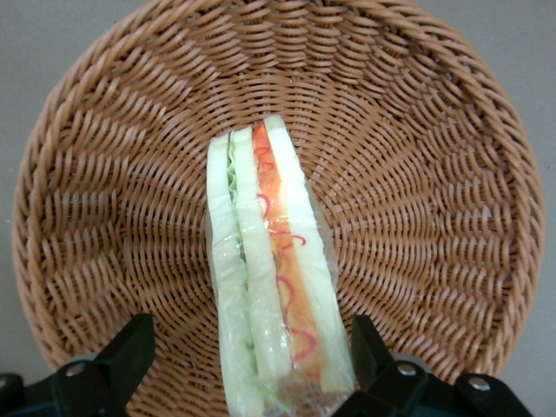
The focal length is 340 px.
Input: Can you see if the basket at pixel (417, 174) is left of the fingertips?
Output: No
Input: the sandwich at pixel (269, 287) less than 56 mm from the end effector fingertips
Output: Yes
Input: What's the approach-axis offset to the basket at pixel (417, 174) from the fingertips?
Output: Approximately 2.9 in
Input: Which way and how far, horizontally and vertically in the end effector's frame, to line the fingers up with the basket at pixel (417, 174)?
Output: 4.1 in right; 2.6 in up
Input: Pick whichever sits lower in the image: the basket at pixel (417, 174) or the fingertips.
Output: The fingertips
